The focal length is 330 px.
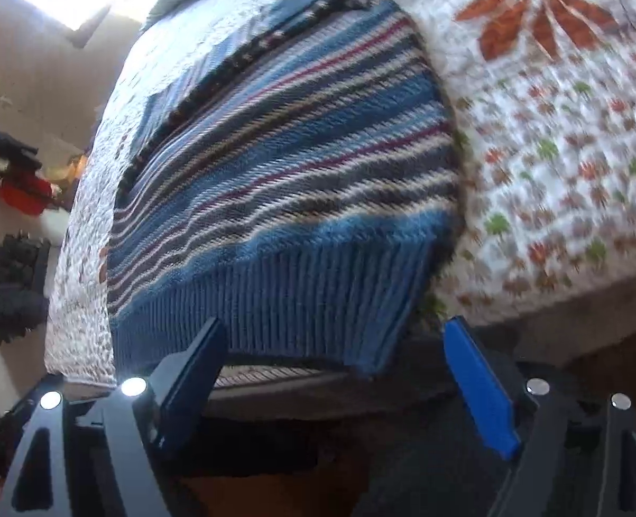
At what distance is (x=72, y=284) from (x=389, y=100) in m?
0.738

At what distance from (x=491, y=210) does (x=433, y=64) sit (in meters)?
0.127

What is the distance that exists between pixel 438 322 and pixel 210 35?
793 mm

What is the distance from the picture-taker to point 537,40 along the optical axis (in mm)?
157

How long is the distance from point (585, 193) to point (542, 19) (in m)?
0.154

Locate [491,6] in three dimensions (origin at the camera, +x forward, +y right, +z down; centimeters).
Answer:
(18.0, 14.2, -20.9)

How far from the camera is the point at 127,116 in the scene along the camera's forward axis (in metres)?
0.796

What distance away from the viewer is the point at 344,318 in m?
0.197

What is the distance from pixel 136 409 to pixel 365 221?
170 millimetres

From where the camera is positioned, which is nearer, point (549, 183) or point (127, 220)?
point (549, 183)

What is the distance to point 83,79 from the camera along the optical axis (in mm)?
1783

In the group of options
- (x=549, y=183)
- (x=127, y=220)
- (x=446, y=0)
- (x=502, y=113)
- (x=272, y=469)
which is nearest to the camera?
(x=549, y=183)

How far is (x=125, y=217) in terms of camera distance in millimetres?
459

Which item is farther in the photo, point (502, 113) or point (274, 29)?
point (274, 29)

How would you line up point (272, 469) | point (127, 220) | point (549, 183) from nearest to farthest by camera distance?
point (549, 183) < point (127, 220) < point (272, 469)

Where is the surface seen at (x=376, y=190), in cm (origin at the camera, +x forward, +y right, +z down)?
(20.8, 3.8, -4.4)

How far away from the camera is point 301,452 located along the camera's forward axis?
56.5 cm

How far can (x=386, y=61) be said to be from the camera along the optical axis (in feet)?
0.729

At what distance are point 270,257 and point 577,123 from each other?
23.5cm

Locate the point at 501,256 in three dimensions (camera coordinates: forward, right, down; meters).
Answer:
(0.157, 0.100, 0.000)

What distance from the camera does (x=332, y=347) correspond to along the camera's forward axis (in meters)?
0.198

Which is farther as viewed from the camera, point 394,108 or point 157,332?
point 157,332

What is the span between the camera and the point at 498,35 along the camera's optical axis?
0.176m
